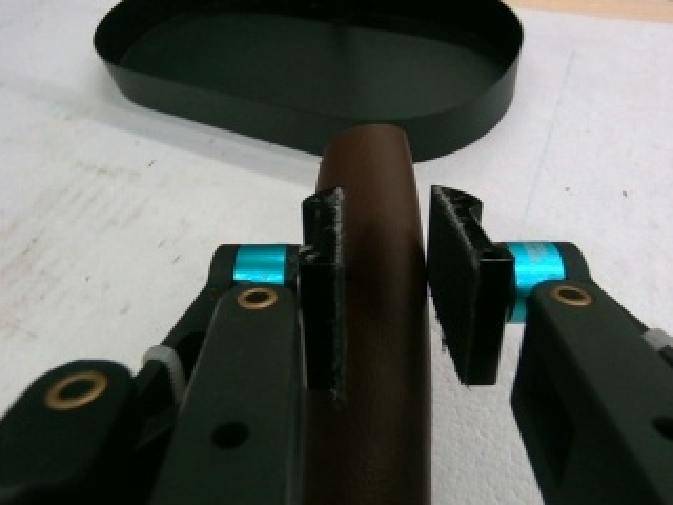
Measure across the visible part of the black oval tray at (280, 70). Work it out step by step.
Actual span ≈ 24.4 cm
Opposite edges: (116, 79), (514, 79)
Span in pixels = 514 − 116 = 398 px
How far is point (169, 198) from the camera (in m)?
0.25
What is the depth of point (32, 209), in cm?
25.7
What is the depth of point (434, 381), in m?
0.17
